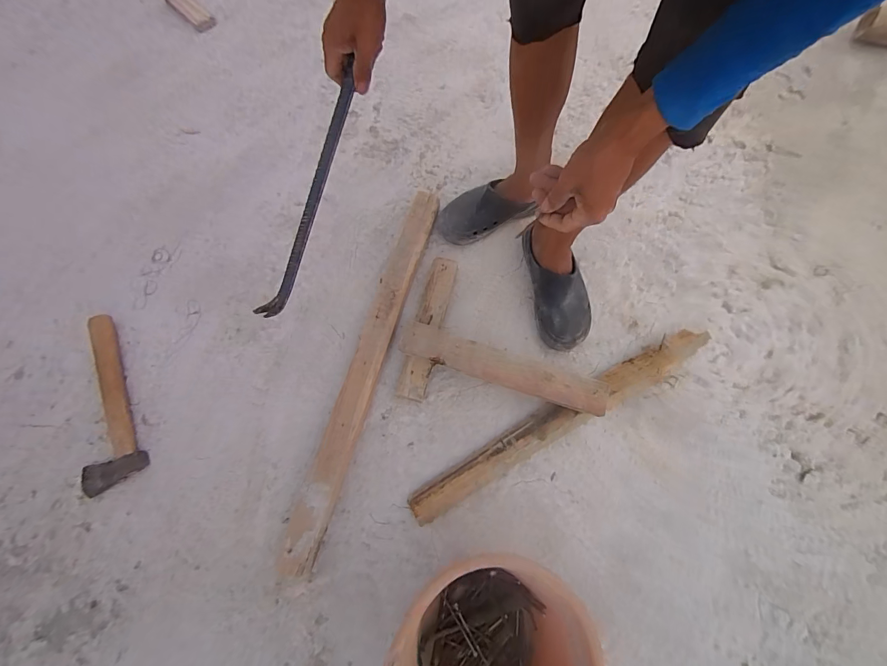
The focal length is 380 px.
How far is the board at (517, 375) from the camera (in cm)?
69.9
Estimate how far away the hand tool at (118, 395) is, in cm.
73.8
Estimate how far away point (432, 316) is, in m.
0.752
